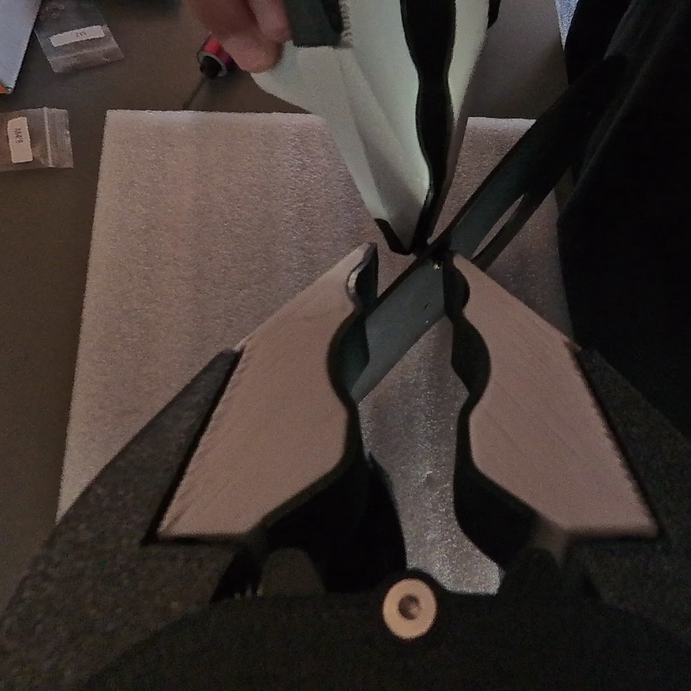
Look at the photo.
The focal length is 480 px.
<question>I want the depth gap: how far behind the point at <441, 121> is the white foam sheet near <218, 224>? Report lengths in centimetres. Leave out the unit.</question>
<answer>16.1</answer>
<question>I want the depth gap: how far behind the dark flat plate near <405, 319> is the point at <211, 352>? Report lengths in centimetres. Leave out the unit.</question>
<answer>10.5</answer>
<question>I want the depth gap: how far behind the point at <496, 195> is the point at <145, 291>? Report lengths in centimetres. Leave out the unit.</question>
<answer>12.3</answer>
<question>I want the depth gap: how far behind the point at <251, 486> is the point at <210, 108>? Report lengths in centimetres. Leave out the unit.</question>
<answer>23.5</answer>
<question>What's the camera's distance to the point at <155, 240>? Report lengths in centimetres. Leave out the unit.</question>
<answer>28.6</answer>
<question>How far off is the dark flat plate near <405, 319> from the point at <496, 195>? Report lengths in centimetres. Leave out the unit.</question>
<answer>5.4</answer>
